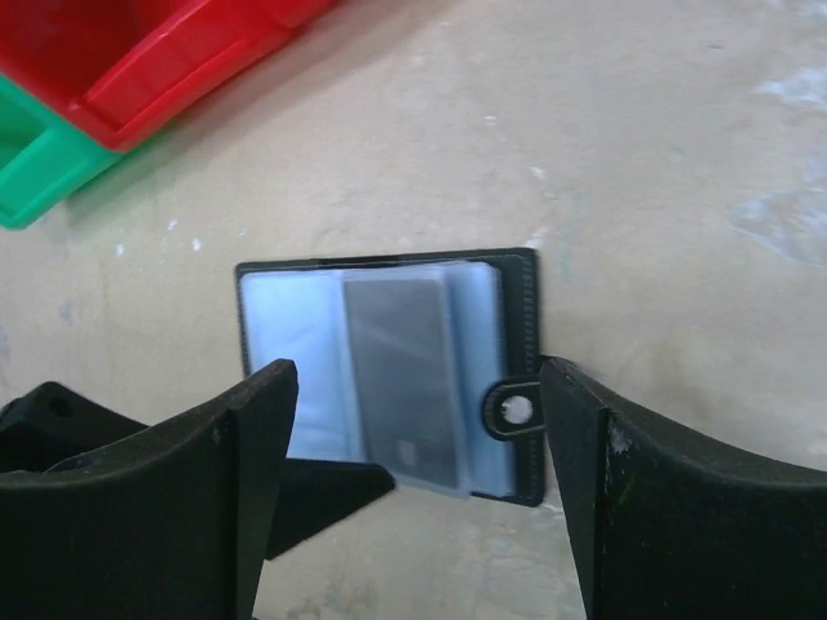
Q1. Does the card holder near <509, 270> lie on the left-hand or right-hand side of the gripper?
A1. right

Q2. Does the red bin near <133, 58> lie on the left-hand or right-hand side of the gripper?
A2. left

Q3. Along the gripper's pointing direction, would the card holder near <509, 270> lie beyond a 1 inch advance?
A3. Yes.

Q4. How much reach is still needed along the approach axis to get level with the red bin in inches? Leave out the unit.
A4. 5.1

